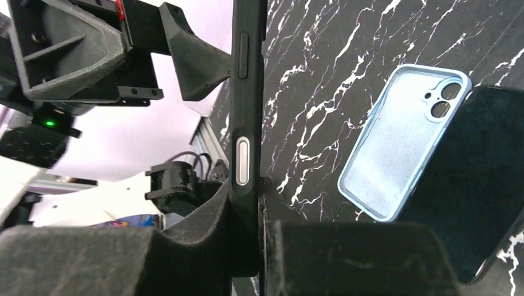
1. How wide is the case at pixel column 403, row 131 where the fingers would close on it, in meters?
Around 0.075 meters, I'd say.
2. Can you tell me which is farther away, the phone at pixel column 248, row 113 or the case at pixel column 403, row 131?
The case is the farther one.
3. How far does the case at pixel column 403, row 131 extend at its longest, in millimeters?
Roughly 153 millimeters at its longest.
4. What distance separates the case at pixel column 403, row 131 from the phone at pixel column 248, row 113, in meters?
roughly 0.214 meters
